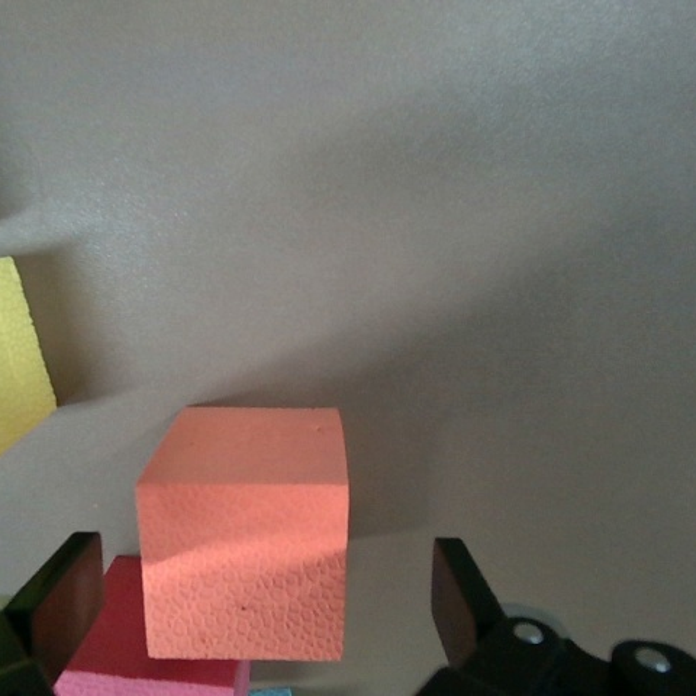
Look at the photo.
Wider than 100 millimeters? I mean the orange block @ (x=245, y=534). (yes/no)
No.
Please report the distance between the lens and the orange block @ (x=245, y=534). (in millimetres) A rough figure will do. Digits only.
160
